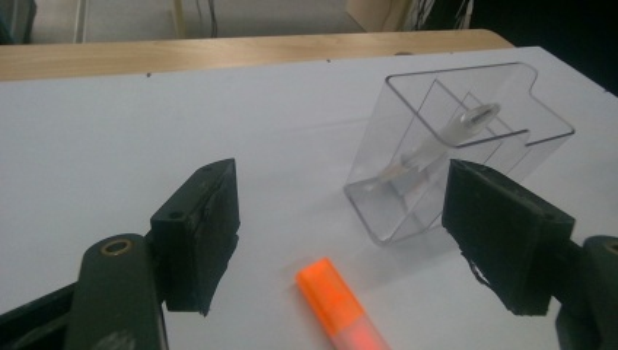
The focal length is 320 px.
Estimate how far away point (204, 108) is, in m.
0.29
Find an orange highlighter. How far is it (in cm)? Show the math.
Position in the image: (350, 330)
Opposite edges: (323, 323), (355, 301)
Apparent size = √((355 − 323)² + (323 − 301)²) = 39 px
True size ≈ 2.2 cm
Distance from the camera = focal length × true size / apparent size = 320 × 2.2 / 39 = 18.1 cm
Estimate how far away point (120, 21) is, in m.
1.74
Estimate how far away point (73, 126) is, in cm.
25.0
